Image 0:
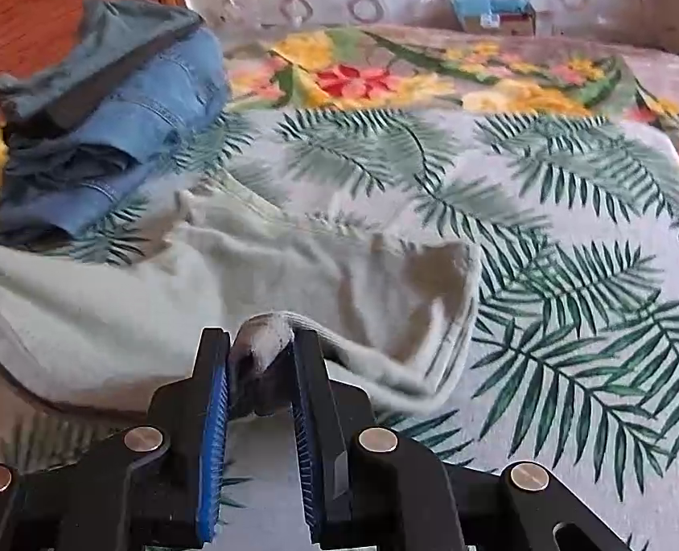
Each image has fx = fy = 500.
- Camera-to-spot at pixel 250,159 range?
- 18.1 in
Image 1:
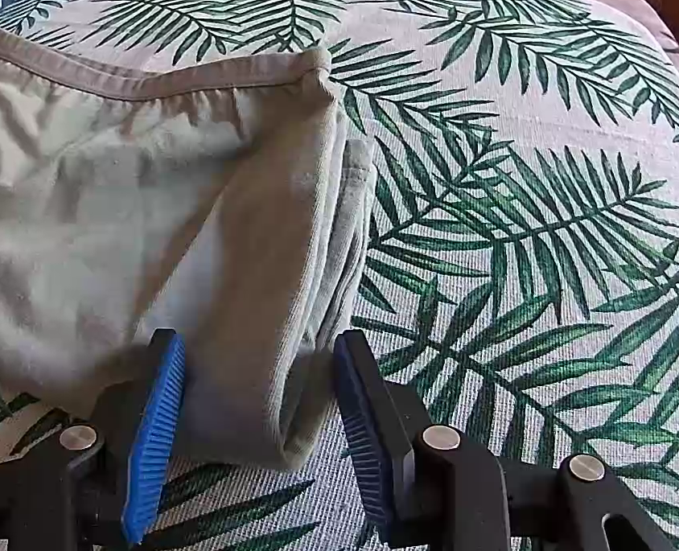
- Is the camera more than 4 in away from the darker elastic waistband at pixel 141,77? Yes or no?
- Yes
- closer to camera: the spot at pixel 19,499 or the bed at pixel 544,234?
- The spot at pixel 19,499
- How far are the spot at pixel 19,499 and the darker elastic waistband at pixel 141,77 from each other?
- 6.6 in
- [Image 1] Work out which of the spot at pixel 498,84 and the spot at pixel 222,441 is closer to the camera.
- The spot at pixel 222,441
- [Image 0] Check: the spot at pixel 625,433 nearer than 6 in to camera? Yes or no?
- No
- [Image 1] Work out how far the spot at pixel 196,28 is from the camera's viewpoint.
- 9.8 in
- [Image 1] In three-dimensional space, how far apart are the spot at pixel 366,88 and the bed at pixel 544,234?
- 4.1 in
